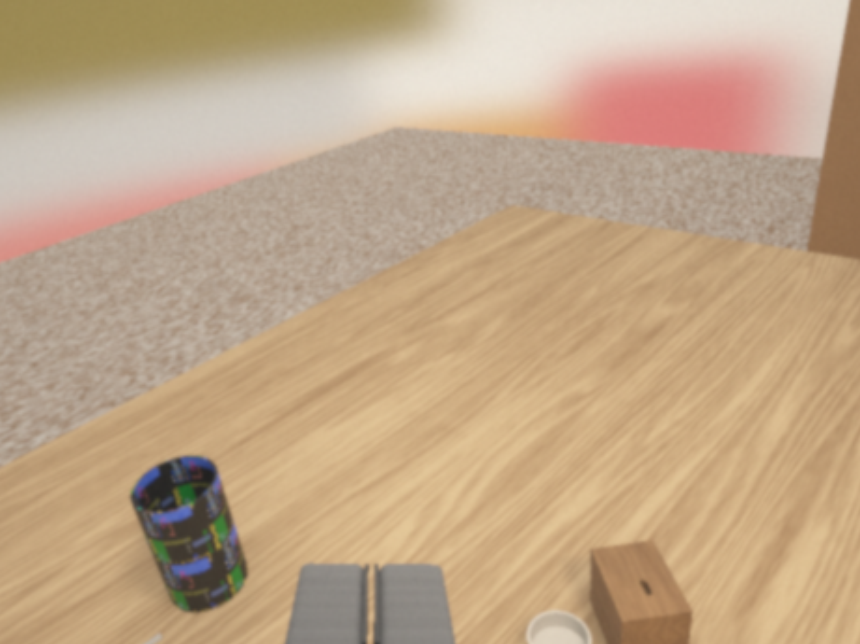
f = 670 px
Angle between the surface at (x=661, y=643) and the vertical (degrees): 0
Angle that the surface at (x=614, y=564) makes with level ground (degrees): 0
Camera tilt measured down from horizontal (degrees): 28
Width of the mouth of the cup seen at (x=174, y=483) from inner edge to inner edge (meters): 0.065
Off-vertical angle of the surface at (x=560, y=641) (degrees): 90
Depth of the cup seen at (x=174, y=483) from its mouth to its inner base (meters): 0.104
